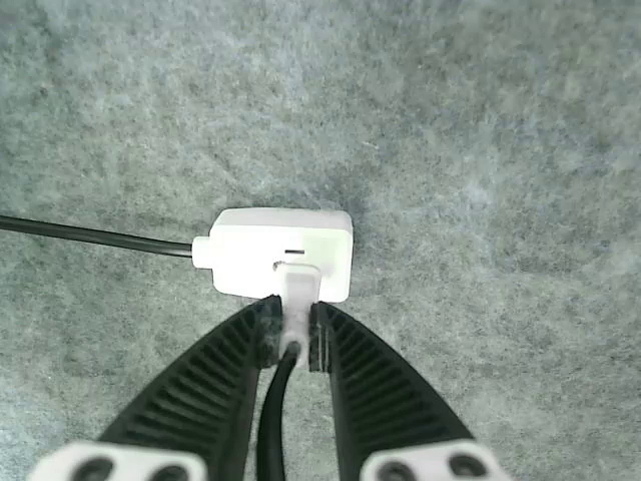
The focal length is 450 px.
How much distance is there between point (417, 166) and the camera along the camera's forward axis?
159 millimetres

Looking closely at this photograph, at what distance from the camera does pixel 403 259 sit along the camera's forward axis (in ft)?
0.573

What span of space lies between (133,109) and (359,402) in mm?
121

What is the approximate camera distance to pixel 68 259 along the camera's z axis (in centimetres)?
17.6

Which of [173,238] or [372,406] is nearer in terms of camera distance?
[372,406]

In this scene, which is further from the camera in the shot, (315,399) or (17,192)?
(315,399)

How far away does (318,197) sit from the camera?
0.164 meters

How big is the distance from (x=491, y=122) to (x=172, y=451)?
13.4cm

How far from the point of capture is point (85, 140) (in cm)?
15.6

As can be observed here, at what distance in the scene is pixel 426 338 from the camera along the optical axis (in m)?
0.190

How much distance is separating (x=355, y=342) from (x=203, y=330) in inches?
3.87

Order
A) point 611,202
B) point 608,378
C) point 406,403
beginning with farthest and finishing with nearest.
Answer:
1. point 608,378
2. point 611,202
3. point 406,403

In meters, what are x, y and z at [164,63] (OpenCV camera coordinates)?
(-0.054, -0.057, 0.146)

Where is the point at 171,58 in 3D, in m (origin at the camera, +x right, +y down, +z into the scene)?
(-0.051, -0.059, 0.146)

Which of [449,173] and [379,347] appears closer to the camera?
[379,347]

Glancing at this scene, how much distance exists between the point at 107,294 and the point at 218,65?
0.332ft

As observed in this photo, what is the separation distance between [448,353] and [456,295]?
2.9 cm

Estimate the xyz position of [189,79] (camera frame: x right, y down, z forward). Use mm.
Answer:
(-46, -53, 148)

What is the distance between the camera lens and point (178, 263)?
176 mm

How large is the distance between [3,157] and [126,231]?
48 mm

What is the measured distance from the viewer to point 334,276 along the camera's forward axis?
6.35 inches

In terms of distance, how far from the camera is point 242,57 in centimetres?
14.5

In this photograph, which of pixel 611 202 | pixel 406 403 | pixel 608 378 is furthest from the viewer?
pixel 608 378
